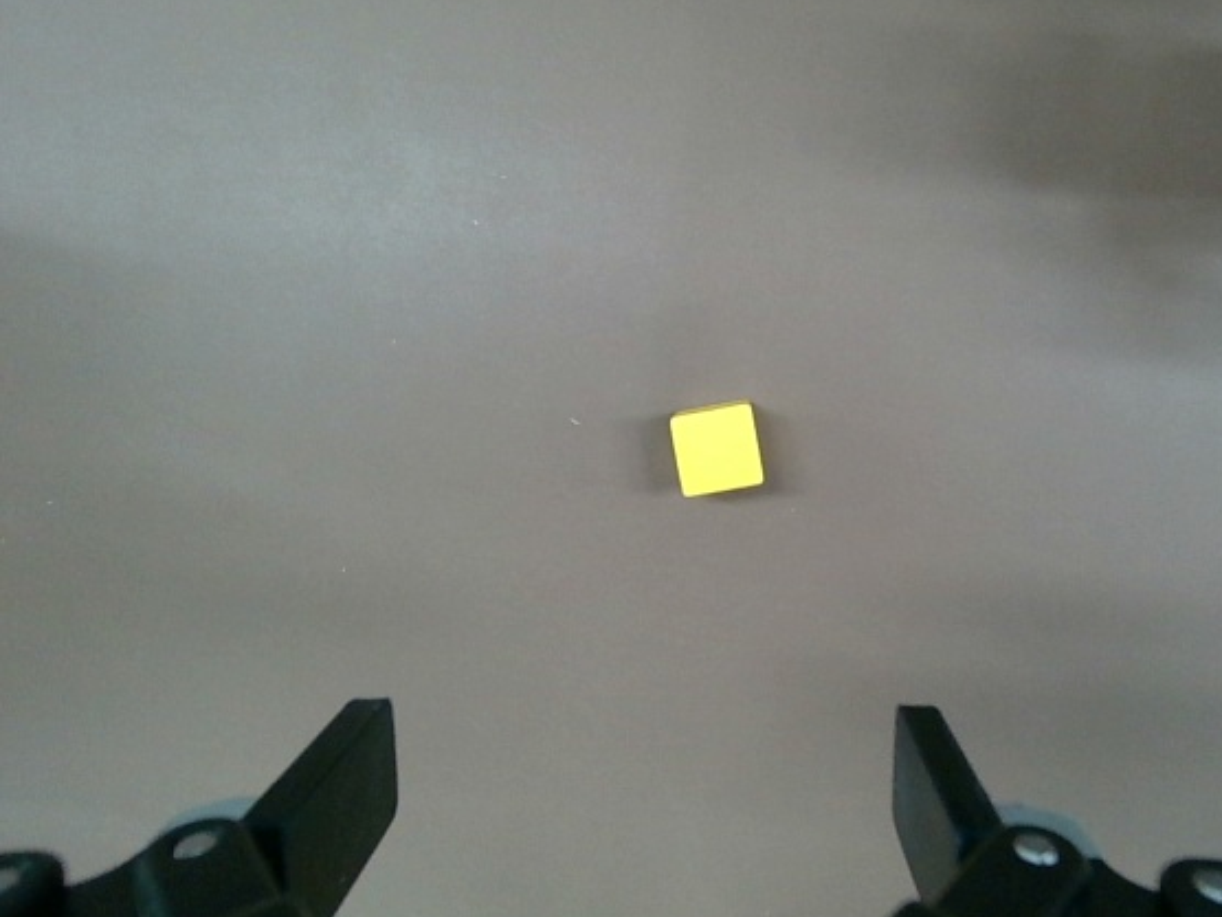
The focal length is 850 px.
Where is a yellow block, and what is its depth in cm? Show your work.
Position in the image: (715, 436)
Opposite edges: (709, 408), (724, 490)
Span in pixels = sqrt((724 - 709)**2 + (490 - 408)**2) = 83 px
Actual span ~ 5.0 cm
Distance = focal length * actual span / span in pixels = 850 * 5.0 / 83 = 51.2 cm
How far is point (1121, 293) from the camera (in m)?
0.54
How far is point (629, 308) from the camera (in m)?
0.55
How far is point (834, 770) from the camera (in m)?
0.57
